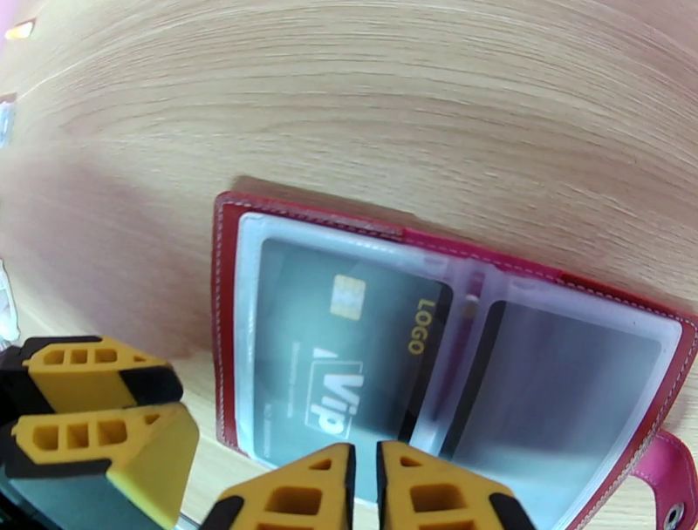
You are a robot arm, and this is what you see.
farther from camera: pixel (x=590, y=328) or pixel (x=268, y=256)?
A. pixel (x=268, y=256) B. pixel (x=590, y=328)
A
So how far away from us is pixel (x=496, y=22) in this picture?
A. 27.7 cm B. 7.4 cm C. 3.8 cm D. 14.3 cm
B
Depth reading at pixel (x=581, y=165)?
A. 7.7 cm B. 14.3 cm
A
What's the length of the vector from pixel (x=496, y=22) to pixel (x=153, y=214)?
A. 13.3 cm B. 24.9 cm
A
